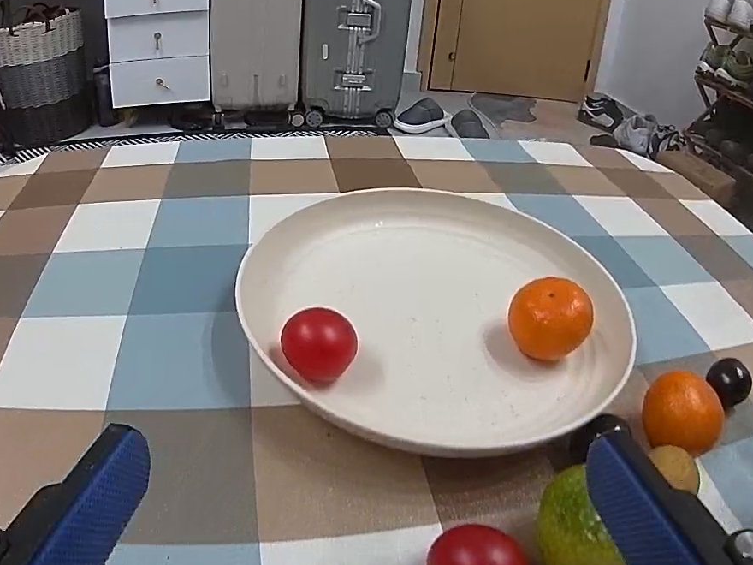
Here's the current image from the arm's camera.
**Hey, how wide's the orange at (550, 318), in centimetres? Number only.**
4.5

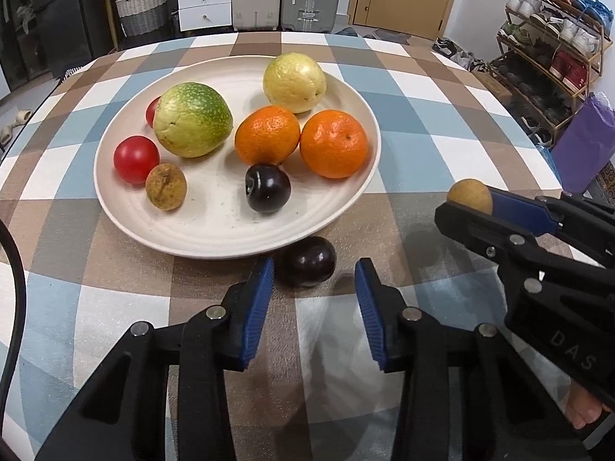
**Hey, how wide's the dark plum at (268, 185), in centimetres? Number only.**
2.7

